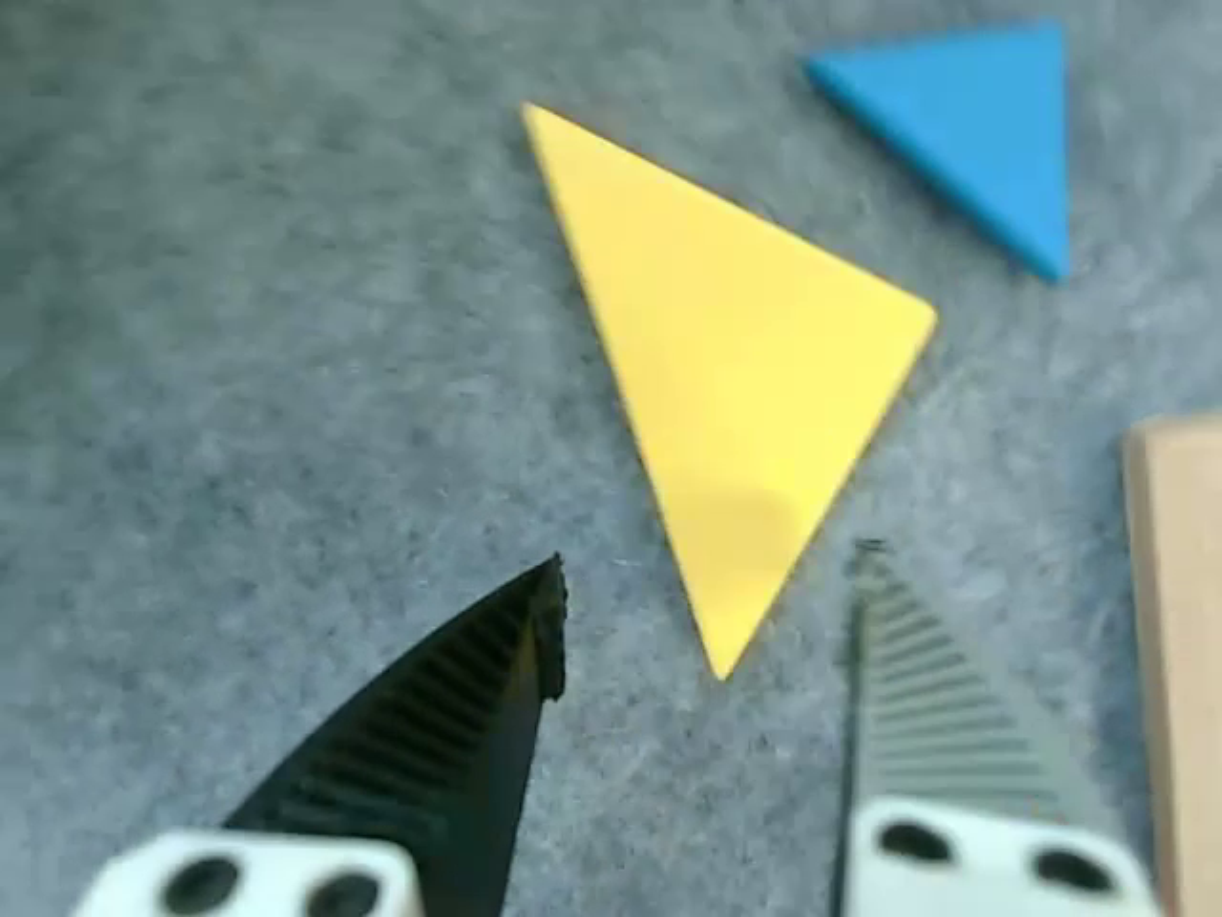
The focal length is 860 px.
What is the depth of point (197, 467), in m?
0.16
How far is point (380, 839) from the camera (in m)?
0.08
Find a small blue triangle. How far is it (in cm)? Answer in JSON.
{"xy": [965, 127], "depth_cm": 12.0}
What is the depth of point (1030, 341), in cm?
13.4
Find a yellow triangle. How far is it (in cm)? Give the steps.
Pixel: (737, 363)
Opposite edges: (620, 393), (909, 293)
Size in the image = sqrt((909 - 620)^2 + (393 - 293)^2) = 306 px
Real size ≈ 4.7 cm
Distance from the camera = focal length * real size / size in the image = 860 * 4.7 / 306 = 13.2 cm
